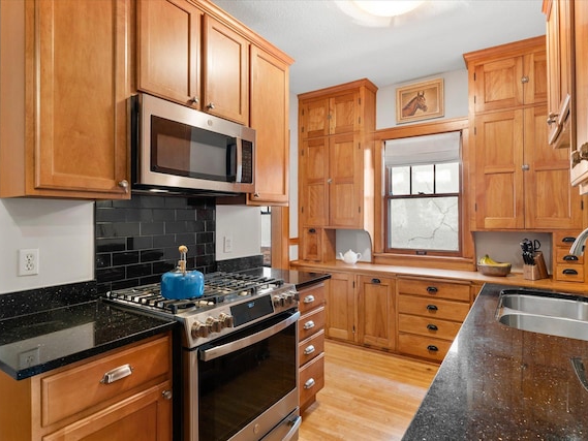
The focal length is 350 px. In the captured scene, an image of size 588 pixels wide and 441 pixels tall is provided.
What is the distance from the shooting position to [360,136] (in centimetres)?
379

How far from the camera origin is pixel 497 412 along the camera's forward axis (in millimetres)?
792

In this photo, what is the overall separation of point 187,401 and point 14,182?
1118 millimetres

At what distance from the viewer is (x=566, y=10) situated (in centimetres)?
120

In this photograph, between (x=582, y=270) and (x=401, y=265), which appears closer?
(x=582, y=270)

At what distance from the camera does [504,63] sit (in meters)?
3.02

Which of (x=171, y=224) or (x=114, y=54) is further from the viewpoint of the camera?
(x=171, y=224)

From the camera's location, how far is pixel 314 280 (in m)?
2.39

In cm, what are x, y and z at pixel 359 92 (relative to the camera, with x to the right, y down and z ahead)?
(71, -139, 378)

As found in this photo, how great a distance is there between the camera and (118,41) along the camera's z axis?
1.58 meters

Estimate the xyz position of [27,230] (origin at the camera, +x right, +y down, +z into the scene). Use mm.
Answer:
(-1177, 46, 1574)

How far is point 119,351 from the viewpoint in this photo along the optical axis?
1260 millimetres

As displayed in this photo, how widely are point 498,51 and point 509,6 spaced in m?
0.68

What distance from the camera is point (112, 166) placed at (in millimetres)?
1569

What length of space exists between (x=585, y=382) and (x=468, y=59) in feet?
9.94

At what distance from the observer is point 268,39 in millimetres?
2895

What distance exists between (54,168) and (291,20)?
6.46 feet

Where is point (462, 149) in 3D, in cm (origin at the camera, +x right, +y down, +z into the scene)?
(170, -72, 348)

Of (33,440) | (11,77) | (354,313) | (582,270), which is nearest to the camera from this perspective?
(33,440)

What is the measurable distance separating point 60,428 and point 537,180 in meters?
3.43

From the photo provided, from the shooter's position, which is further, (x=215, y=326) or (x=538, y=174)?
(x=538, y=174)

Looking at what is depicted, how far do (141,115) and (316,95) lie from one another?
2.82 meters

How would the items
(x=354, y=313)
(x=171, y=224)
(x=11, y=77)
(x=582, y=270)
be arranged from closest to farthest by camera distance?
(x=11, y=77) < (x=171, y=224) < (x=582, y=270) < (x=354, y=313)
